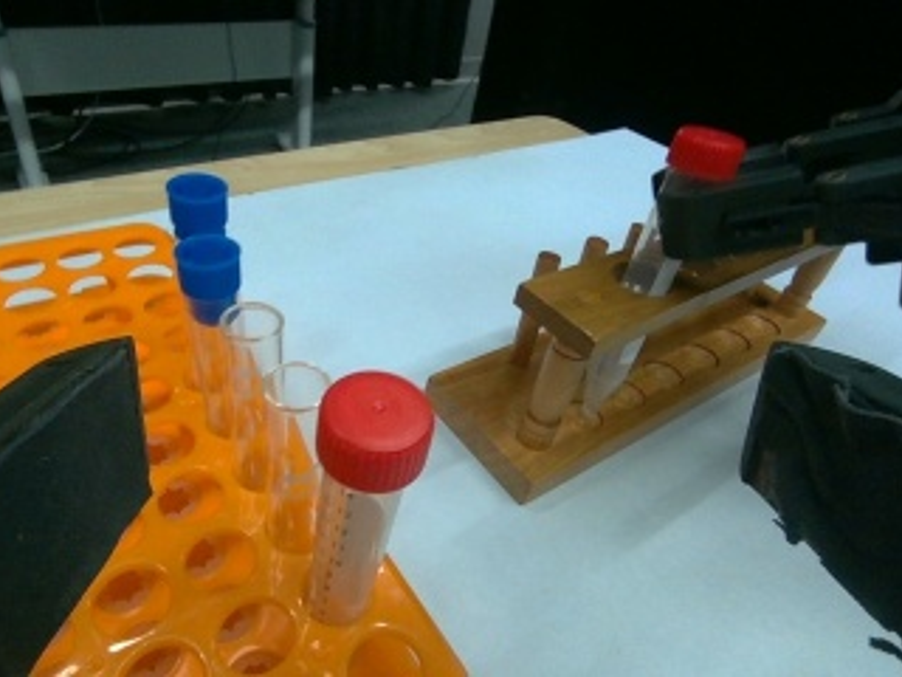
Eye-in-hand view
1. What's the minimum gripper opening that fits around the red cap seen at x=376, y=427 in cm? Just the number.
2.0
2. what depth is the red cap seen at x=376, y=427 at
Measure in cm. Just the number.
10.3
